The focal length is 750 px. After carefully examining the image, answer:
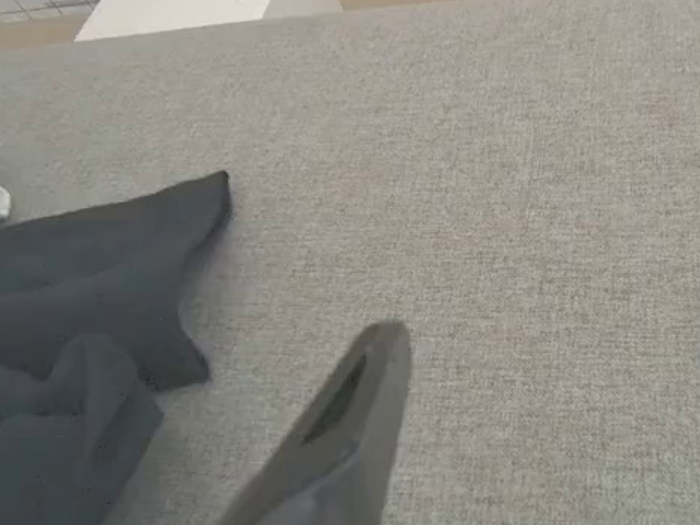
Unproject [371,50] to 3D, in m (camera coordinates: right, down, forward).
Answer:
(0.010, -0.089, 0.321)

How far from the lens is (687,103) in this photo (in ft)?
0.78

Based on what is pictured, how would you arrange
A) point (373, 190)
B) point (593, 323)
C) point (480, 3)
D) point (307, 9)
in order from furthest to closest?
point (307, 9), point (480, 3), point (373, 190), point (593, 323)

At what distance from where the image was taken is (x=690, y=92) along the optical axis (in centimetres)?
23.9

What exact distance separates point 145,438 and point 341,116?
0.14 meters

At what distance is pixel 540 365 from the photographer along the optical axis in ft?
0.64

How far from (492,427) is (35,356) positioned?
12.9 cm

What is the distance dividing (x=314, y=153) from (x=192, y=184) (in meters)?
0.04

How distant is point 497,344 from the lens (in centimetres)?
20.3

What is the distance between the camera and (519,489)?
17.7 cm

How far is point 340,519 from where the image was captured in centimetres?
8.4

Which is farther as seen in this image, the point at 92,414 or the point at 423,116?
the point at 423,116

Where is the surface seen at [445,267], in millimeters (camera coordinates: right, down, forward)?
(29, 2, 226)

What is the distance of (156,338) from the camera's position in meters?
0.23

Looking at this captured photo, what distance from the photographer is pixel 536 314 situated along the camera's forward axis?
0.670 feet

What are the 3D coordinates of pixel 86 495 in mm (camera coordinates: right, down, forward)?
(-61, 56, 194)

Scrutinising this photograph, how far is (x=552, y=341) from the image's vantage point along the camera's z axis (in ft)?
0.65

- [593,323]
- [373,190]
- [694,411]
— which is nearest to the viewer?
[694,411]

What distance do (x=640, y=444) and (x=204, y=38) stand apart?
28.4cm

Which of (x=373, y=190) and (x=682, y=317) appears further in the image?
(x=373, y=190)

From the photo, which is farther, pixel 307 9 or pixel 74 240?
pixel 307 9

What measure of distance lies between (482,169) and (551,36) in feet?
0.27
